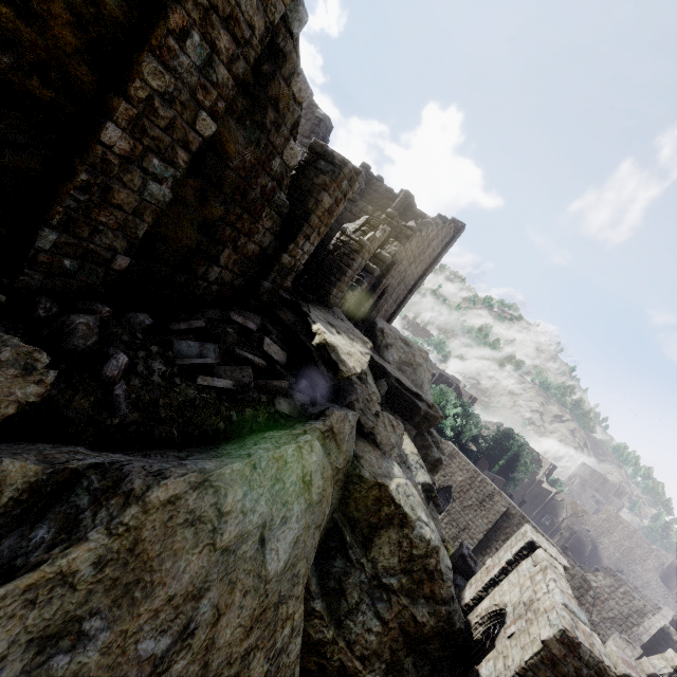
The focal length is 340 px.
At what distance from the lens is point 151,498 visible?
3.73 metres

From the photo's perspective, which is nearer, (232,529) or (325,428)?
(232,529)

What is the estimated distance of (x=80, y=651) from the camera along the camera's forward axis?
320 centimetres

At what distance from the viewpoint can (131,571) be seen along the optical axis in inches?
142

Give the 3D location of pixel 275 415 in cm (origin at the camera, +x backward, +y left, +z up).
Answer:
(-777, 144, -176)

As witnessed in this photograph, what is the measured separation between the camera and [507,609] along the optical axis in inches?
425

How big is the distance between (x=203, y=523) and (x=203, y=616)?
121 centimetres

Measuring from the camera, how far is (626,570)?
63.9 m

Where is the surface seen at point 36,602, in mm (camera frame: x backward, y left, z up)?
(-2936, 2619, -2289)

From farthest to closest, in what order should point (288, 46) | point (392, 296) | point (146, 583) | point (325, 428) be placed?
point (392, 296) → point (325, 428) → point (288, 46) → point (146, 583)

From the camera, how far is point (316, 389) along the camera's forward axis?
9.55 meters

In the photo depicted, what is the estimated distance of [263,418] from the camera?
24.1ft

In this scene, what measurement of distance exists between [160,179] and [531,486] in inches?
3543

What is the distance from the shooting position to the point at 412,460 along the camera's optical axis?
13.3 meters

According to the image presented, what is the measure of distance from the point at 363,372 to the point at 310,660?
8.96 m

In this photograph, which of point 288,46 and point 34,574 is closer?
point 34,574

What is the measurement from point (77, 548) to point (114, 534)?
0.97 feet

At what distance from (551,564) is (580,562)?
70617 millimetres

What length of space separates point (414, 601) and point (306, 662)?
3.06 m

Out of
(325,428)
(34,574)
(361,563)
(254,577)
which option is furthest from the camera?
(361,563)

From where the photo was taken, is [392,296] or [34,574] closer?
[34,574]

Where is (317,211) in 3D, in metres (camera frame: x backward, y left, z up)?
(-9.47, 0.58, 3.57)

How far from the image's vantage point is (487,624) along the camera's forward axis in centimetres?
1172
